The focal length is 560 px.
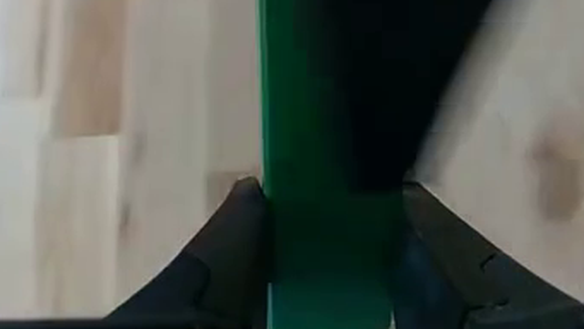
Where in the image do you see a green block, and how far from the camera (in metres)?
(321, 252), 0.097 metres

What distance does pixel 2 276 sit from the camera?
0.895ft

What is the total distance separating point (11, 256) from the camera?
273 mm

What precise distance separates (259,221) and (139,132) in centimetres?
19.4

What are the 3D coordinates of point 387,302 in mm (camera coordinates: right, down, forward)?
(16, 23, 95)

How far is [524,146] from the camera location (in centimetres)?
23.9

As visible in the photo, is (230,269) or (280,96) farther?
(280,96)

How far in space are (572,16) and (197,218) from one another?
7.45 inches

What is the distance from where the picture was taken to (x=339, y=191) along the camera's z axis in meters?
0.095

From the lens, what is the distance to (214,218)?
0.088 m

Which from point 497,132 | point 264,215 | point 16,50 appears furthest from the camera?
point 16,50

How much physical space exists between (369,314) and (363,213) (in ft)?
0.060

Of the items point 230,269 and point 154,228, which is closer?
point 230,269

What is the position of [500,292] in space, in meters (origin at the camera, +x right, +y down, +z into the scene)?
(0.024, 0.015, 0.067)

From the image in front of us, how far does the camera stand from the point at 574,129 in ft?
0.776

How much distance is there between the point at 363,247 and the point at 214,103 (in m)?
0.179

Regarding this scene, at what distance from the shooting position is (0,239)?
27.5 centimetres

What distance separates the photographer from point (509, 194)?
23.9 cm
